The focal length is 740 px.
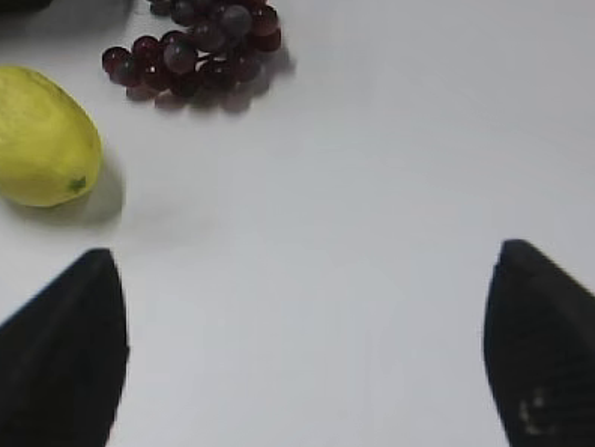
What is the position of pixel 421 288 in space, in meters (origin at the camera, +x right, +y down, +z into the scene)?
(0.061, 0.032, 0.365)

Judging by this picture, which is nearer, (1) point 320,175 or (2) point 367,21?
(1) point 320,175

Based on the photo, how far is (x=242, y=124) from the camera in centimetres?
42.1

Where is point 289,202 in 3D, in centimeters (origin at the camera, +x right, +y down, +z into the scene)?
(-0.4, -1.1, 39.3)

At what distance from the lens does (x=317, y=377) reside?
344mm

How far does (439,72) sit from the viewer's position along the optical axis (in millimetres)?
437

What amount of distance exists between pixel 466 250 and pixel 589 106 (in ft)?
0.413

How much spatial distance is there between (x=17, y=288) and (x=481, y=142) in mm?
255

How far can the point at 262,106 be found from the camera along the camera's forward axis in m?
0.427

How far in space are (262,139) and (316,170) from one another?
3.8 cm

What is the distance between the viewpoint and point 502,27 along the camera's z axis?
455 millimetres

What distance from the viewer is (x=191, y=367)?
0.348 m

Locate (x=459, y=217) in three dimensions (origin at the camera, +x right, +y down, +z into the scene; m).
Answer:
(0.085, -0.003, 0.385)

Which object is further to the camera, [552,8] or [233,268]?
[552,8]

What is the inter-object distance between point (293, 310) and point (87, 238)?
0.114 meters

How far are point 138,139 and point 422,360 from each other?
0.648ft

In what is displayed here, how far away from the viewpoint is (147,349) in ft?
1.159

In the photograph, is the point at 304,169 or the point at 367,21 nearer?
the point at 304,169

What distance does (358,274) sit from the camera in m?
0.370

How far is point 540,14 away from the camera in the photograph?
0.460 meters

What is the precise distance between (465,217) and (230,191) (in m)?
0.125
